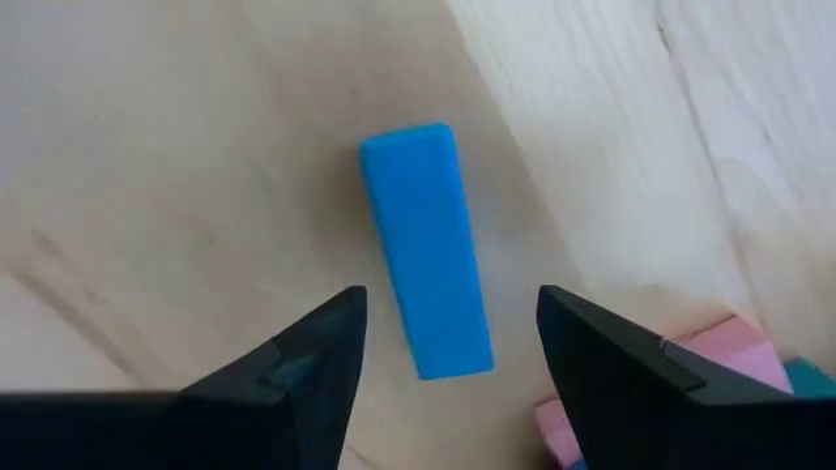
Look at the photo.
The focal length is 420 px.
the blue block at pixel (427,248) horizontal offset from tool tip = left 0.7 cm
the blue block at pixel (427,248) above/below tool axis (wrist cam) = up 1.1 cm
